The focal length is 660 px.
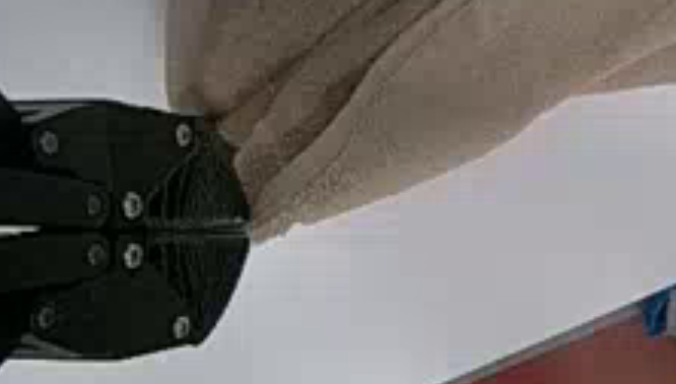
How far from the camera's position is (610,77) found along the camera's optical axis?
13.74 inches

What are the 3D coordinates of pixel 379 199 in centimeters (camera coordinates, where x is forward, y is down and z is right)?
(36.1, 0.4, 2.3)

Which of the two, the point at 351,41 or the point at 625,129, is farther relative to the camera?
the point at 625,129

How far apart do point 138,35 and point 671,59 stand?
271 millimetres

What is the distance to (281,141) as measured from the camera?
32.7 cm

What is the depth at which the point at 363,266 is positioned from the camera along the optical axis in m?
0.436

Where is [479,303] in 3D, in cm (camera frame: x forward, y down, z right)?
(48.9, 8.4, 10.7)

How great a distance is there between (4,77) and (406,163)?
0.584 feet

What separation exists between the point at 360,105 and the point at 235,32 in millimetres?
62

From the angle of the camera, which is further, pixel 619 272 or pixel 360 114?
pixel 619 272

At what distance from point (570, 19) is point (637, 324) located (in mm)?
2206

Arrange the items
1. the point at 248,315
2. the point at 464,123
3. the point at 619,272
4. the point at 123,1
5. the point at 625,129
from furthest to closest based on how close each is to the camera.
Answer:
the point at 619,272 → the point at 248,315 → the point at 625,129 → the point at 464,123 → the point at 123,1

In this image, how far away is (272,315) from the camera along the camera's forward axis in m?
0.450

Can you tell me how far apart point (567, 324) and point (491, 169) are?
21.6 centimetres

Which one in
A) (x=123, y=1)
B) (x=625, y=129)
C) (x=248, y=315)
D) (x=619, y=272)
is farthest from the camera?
(x=619, y=272)

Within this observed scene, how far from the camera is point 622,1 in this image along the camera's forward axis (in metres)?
0.321

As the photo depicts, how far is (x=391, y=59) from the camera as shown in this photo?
312 millimetres

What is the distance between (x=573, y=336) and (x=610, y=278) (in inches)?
72.28

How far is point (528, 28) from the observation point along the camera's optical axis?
1.071 ft

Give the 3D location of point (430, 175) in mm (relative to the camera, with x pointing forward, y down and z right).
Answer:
(356, -9, 51)

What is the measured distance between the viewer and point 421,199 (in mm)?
402

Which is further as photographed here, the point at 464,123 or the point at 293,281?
the point at 293,281

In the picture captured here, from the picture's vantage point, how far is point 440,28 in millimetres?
312
